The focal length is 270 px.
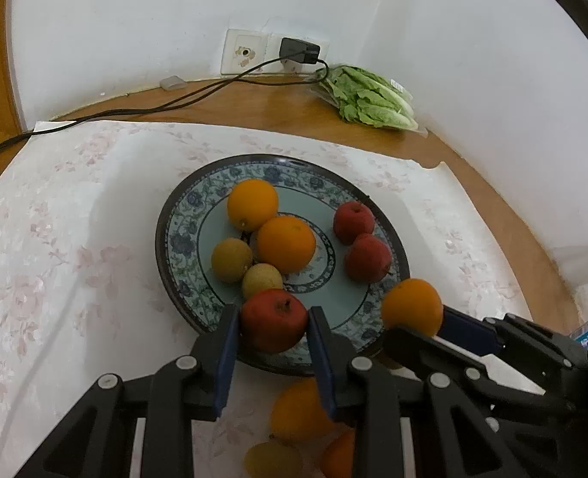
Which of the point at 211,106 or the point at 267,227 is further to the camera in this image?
the point at 211,106

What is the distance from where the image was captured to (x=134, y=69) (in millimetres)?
269

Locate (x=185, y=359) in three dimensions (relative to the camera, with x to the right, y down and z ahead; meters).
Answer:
(-0.035, 0.039, 0.074)

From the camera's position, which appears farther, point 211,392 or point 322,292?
point 322,292

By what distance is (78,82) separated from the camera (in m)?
0.214

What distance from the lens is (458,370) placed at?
86mm

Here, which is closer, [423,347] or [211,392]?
[211,392]

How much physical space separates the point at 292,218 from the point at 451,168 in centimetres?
43.7

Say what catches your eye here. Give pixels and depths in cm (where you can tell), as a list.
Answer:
- red apple (274, 320): 10.4 cm
- orange (412, 306): 11.9 cm
- blue floral plate (183, 248): 14.9 cm
- wall charger (299, 51): 38.7 cm
- black cable (121, 112)

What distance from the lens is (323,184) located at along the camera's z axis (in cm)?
22.8

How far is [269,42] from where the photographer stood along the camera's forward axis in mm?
389

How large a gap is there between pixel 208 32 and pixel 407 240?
40.7 centimetres

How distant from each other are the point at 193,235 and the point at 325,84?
14.15 inches

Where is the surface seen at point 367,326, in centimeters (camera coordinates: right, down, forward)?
(4.7, 5.4, 15.5)

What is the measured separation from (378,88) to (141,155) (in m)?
0.391

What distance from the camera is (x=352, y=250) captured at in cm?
17.0

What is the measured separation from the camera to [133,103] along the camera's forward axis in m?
0.272

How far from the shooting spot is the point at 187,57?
1.035 feet
